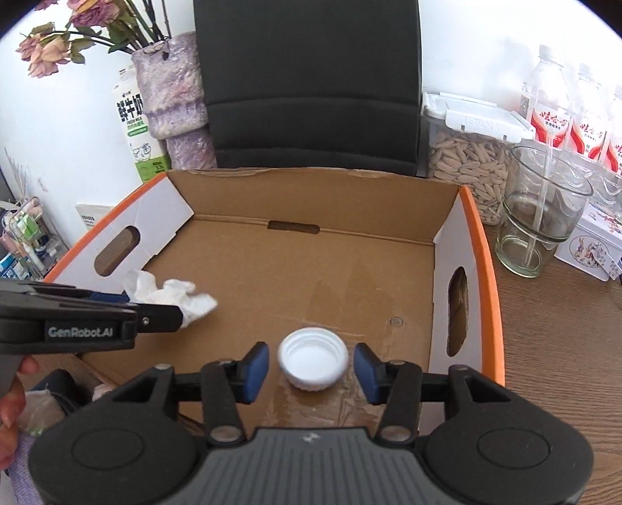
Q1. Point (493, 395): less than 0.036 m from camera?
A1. no

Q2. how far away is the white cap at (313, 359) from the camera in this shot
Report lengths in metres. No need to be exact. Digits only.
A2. 0.16

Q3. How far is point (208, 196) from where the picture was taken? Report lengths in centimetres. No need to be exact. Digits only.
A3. 31

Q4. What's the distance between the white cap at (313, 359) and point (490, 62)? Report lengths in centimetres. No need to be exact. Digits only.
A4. 38

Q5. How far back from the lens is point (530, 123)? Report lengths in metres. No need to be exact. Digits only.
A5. 0.22

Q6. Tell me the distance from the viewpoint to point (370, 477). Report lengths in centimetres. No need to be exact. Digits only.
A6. 4

